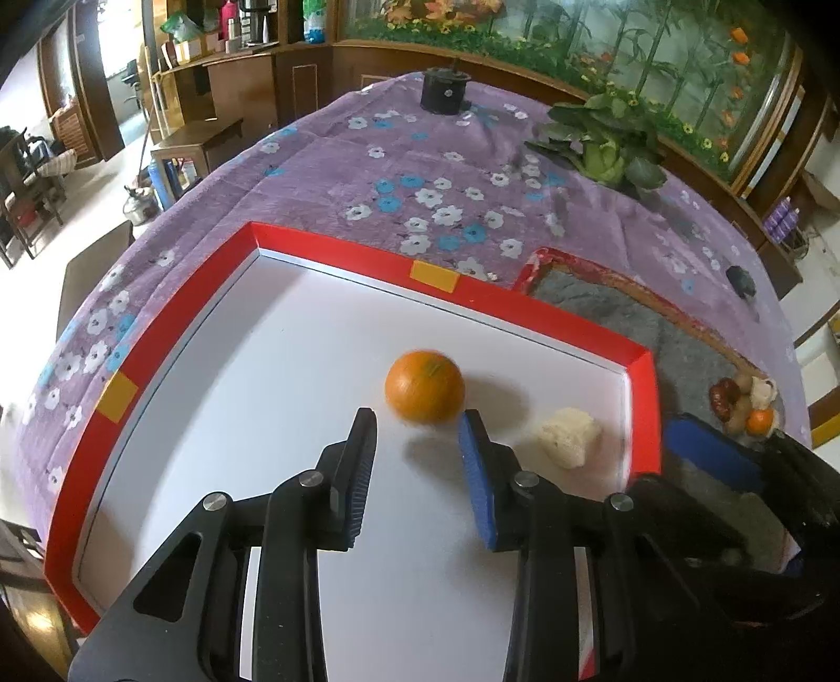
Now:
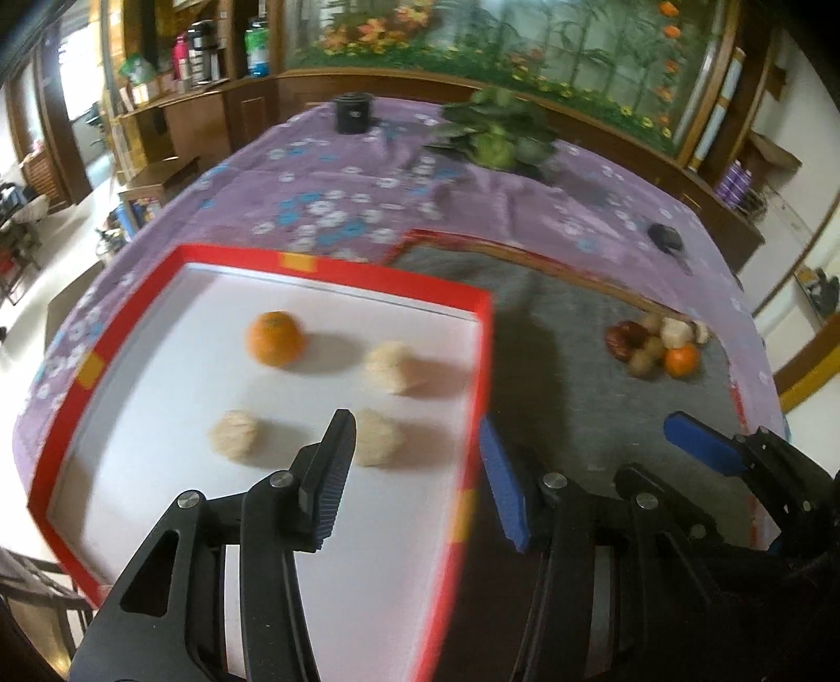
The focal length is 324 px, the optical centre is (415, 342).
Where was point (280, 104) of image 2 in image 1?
[334, 73]
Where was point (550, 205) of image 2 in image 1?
[653, 234]
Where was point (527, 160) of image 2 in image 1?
[637, 181]
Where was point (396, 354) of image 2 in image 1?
[584, 430]
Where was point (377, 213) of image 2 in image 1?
[498, 217]
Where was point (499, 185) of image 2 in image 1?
[610, 204]
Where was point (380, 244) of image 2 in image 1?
[511, 259]
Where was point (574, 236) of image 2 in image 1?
[679, 275]
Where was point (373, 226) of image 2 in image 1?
[496, 233]
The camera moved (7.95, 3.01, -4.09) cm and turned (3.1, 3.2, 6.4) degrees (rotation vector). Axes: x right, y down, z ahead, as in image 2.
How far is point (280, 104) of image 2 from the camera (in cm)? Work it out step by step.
Match in image 1: (334, 73)
Lens distortion: too large to triangulate
Estimated depth ≈ 105.3 cm
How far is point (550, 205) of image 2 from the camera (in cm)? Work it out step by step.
Match in image 1: (653, 234)
Lens distortion: too large to triangulate
Estimated depth ≈ 35.0 cm
